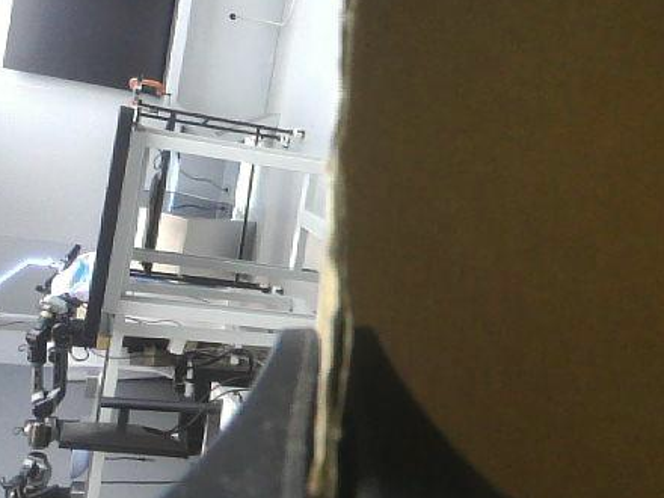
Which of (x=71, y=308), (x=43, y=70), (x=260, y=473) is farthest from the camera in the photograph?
(x=43, y=70)

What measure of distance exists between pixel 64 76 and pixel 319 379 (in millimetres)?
4941

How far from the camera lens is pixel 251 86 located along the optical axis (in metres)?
4.955

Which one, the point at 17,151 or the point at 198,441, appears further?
the point at 17,151

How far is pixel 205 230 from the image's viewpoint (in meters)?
4.781

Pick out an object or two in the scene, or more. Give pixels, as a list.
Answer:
- board (572, 162)

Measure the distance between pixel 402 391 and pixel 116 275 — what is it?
250.4 cm

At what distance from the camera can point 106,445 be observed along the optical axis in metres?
2.586

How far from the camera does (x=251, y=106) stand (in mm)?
4975

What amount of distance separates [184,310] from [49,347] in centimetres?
51.8

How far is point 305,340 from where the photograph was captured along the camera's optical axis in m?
0.111

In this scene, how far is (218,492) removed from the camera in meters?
0.075

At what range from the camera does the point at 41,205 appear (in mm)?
4751

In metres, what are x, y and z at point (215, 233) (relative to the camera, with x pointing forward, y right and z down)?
(4.804, -0.753, -0.103)

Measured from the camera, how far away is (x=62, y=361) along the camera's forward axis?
8.999 ft

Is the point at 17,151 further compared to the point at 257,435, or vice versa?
the point at 17,151

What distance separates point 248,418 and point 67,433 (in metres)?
2.704

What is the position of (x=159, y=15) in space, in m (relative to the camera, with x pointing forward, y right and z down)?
(4.675, -1.107, -1.495)
